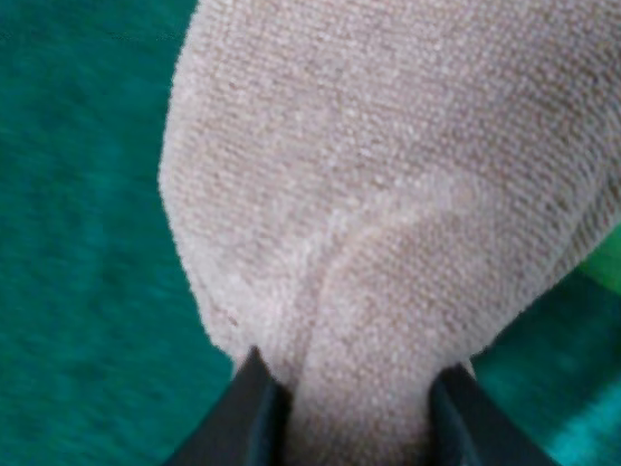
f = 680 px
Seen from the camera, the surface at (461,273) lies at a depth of 105 mm.
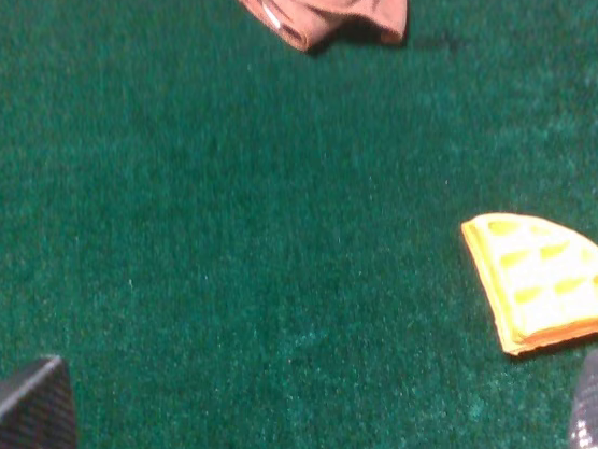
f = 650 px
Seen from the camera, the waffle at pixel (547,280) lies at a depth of 374 mm.
